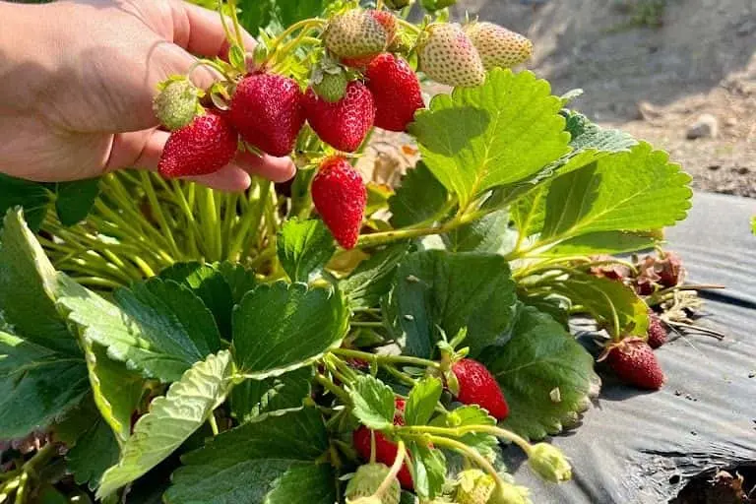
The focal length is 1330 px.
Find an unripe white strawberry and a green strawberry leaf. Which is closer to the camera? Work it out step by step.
Unripe white strawberry: at (451, 57), depth ≈ 56.6 cm
Green strawberry leaf: at (490, 134), depth ≈ 62.3 cm
Compare the depths: 56.6 < 62.3
Answer: unripe white strawberry
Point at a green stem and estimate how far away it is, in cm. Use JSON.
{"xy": [386, 357], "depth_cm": 63.8}
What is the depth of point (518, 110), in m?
0.615
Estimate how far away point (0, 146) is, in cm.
68.3
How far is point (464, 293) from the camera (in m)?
0.687
